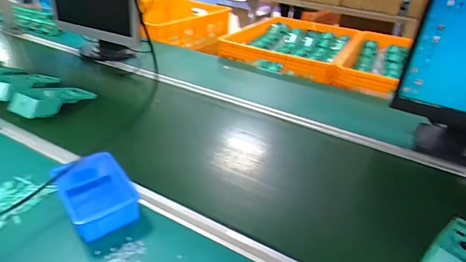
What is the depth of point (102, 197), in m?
0.497
